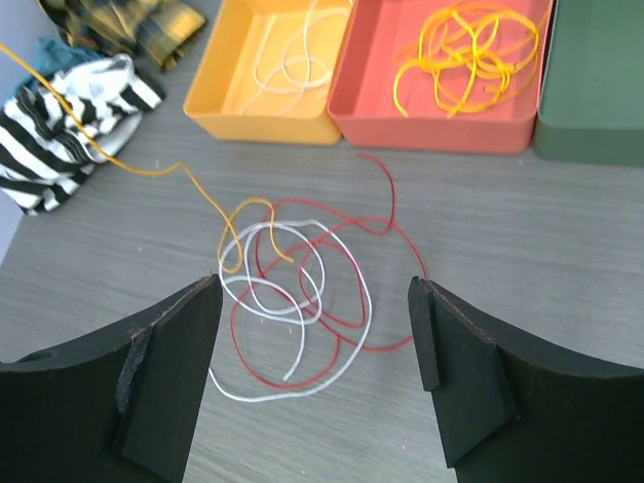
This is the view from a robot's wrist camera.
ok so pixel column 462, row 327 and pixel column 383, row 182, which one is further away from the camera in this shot pixel column 383, row 182
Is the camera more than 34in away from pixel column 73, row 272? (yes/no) no
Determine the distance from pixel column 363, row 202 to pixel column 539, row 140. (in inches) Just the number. 6.5
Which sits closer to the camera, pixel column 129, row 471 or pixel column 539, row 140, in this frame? pixel column 129, row 471
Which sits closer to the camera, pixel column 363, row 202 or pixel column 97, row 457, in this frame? pixel column 97, row 457
